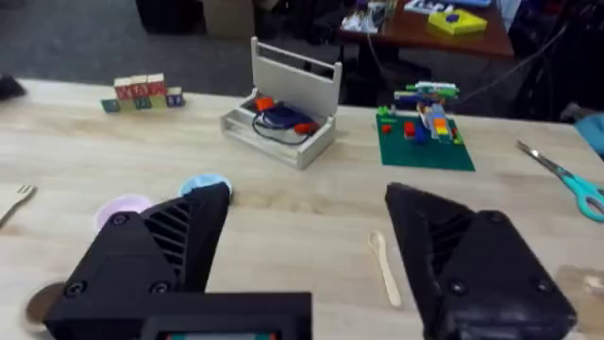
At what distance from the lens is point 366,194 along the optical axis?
549mm

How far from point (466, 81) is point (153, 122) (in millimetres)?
2554

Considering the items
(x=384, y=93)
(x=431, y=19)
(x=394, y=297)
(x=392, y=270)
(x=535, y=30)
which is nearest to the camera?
(x=394, y=297)

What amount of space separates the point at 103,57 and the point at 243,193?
116.49 inches

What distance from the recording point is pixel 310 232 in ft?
1.599

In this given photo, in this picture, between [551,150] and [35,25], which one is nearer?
[551,150]

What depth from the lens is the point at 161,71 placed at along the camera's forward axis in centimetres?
269.4

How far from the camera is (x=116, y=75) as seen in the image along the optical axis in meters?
2.629

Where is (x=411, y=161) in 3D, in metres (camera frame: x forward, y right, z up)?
(0.614, 0.188, 0.007)

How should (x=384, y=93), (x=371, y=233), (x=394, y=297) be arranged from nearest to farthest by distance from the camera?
(x=394, y=297)
(x=371, y=233)
(x=384, y=93)

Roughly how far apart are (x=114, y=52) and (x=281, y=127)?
2.948m

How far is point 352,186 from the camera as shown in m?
0.561

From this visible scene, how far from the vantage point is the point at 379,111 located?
2.389ft

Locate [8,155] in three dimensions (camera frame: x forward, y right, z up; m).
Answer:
(0.584, -0.504, 0.017)

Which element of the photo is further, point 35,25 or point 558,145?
point 35,25

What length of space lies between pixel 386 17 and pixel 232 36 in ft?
6.936

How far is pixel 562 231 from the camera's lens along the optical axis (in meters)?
0.507

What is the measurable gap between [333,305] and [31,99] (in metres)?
0.746

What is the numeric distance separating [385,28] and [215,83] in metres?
1.544

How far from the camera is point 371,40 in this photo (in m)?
1.366

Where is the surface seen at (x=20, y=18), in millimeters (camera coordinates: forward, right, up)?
(3414, -2832, 1455)

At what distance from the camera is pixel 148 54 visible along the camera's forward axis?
2917 millimetres
